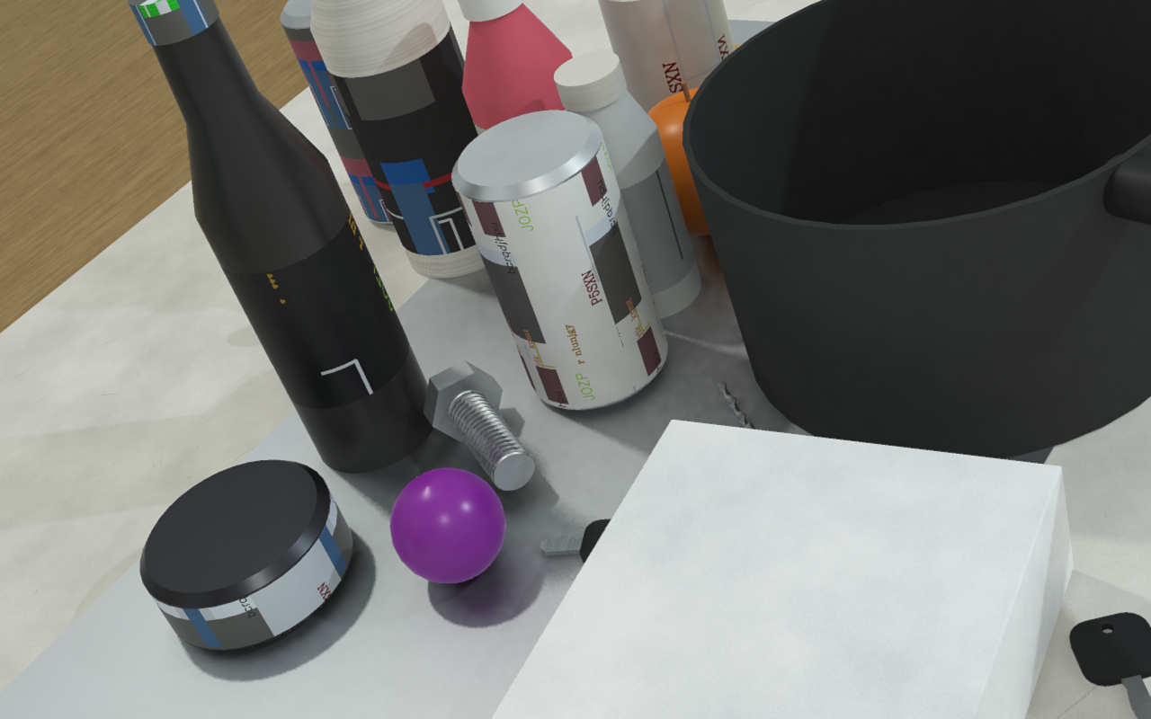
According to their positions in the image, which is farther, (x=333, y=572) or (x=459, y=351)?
(x=459, y=351)

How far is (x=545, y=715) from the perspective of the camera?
1.548 ft

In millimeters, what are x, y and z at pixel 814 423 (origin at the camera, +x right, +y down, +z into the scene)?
(98, 26, 607)

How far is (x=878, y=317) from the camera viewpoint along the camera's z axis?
542mm

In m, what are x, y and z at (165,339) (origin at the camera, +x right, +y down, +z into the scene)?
(-0.228, -0.011, 0.826)

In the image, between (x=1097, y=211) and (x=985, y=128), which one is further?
(x=985, y=128)

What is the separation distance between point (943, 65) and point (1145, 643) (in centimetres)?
30.0

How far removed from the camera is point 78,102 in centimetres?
378.3

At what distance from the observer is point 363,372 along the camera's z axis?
65.0 centimetres

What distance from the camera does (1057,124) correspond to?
676mm

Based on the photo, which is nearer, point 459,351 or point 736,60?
point 736,60

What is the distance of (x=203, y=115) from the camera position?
585mm

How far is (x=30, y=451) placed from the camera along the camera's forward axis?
776mm

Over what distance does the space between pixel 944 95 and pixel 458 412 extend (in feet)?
0.884

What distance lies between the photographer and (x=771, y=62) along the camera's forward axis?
2.170 feet

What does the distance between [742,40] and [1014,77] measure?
0.263 metres

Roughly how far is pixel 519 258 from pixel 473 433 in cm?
8.2
